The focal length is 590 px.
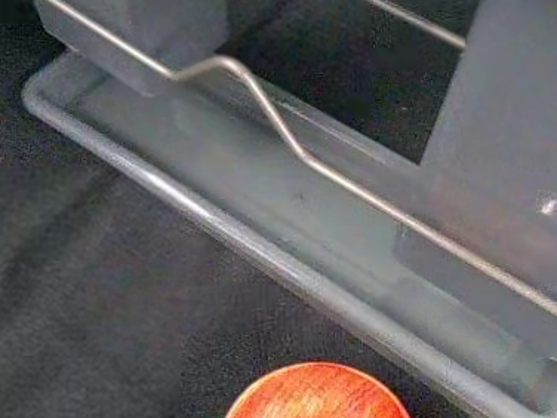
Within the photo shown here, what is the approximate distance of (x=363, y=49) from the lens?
0.288m

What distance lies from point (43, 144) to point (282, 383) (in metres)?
0.147

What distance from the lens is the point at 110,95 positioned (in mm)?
253

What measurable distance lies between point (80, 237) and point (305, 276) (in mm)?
91

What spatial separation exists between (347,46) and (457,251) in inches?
6.71

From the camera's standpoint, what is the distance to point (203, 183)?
235mm

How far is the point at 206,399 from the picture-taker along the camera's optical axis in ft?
0.651

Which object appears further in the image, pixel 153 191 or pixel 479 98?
pixel 153 191

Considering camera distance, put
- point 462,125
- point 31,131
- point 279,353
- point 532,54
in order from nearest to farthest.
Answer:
point 532,54, point 462,125, point 279,353, point 31,131

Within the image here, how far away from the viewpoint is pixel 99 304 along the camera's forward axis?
0.213 m

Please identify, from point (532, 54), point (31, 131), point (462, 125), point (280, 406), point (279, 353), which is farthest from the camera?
point (31, 131)

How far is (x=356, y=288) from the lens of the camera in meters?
0.214

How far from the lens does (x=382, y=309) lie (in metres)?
0.209

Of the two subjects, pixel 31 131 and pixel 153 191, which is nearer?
pixel 153 191

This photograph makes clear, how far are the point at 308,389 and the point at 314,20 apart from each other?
18.9cm

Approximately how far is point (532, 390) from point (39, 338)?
0.560 ft

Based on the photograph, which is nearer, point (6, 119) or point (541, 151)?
point (541, 151)

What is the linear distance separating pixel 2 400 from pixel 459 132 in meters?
0.171

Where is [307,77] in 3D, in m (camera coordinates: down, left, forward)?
(-0.061, -0.013, 0.276)

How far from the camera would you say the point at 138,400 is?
19.7 centimetres

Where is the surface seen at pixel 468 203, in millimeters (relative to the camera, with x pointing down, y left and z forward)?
(-1, -45, 139)

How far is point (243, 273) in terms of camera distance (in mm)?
222

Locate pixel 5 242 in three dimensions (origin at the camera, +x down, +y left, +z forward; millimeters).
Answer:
(13, 106, 225)
